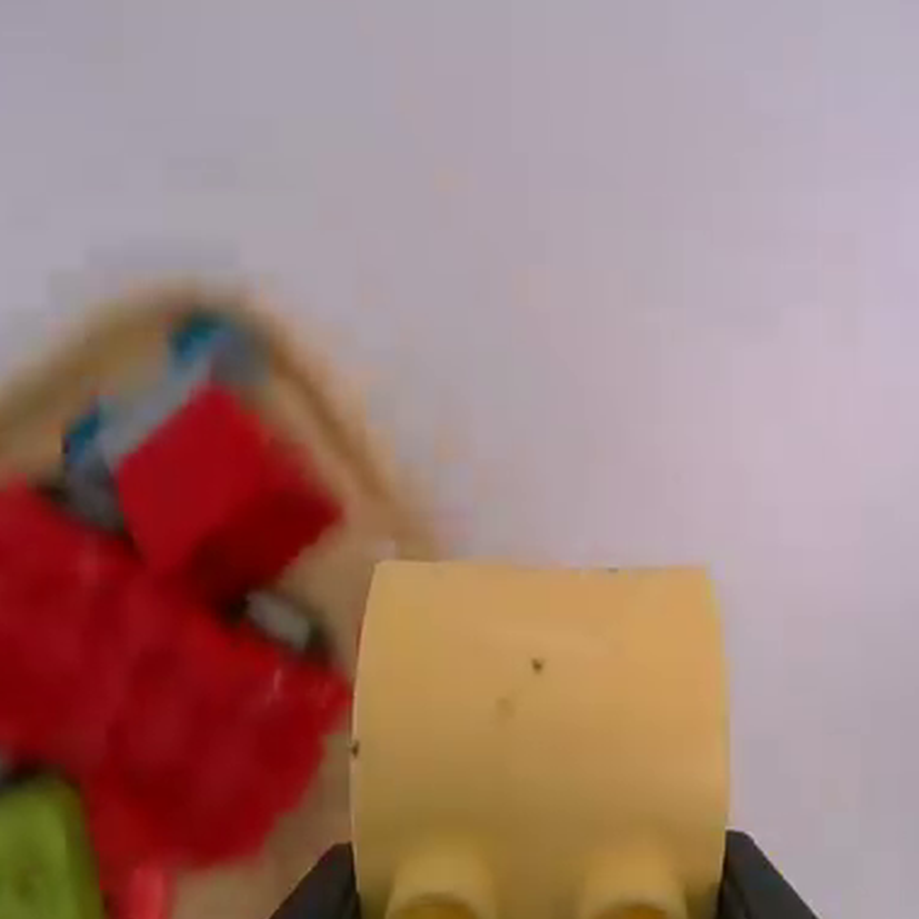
### Listing them right to left as the camera sees them, which should I name first, the pale yellow block located at (541, 760) or the red block located at (224, 505)?
The pale yellow block

### Were the red block located at (224, 505) exchanged with an item placed at the very middle of the picture, in which direction, left or right, would the red block located at (224, 505) be carried?
Right

### Is `depth(the pale yellow block located at (541, 760)) - depth(the red block located at (224, 505))` negative or positive?
Negative

### Scanning this photo from top to bottom, which do you reach first, the red block located at (224, 505) or the pale yellow block located at (541, 760)?
The red block

### If the pale yellow block located at (541, 760) were put where the red block located at (224, 505) is and the red block located at (224, 505) where the pale yellow block located at (541, 760) is, would the red block located at (224, 505) be moving toward the camera?
Yes

